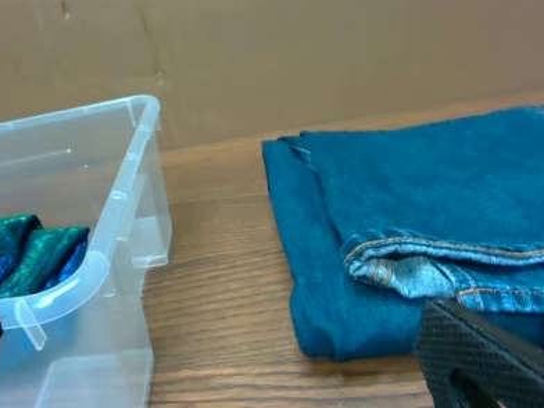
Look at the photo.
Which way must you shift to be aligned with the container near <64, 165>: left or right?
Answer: For the container near <64, 165>, it's left.
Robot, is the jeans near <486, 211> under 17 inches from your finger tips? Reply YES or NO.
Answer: YES
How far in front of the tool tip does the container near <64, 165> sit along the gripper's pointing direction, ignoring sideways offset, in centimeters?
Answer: Around 34.0 centimeters to go.
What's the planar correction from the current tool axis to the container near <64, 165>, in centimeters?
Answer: Move 14.7 centimeters to the left and 12.7 centimeters down.
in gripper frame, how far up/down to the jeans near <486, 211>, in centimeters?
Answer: In the gripper's frame, the vertical correction needed to align with the jeans near <486, 211> is 9.8 centimeters down.
